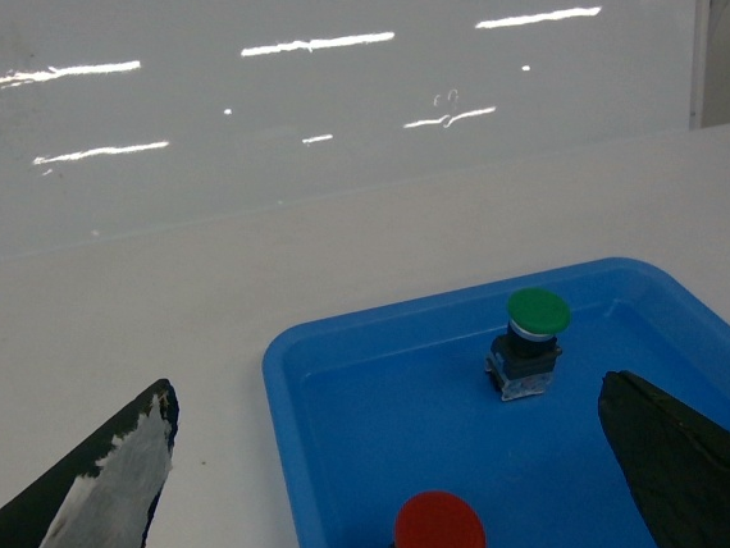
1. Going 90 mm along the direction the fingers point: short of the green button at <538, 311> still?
Yes.
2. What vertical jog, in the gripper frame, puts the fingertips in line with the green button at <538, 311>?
Down 106 mm.
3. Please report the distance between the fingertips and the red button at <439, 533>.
143 mm.
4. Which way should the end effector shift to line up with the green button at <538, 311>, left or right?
Right.
